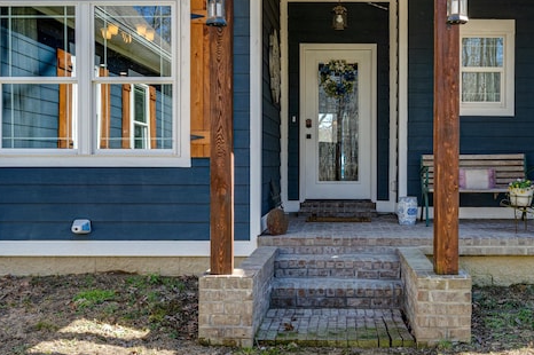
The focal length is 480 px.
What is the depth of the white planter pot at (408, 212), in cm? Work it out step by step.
Opposite edges: (407, 196), (407, 225)
Actual span ≈ 30.1 cm
Span in the image = 225 - 196 = 29 px
Depth = focal length · actual span / span in the image = 480 · 30.1 / 29 = 498.2 cm
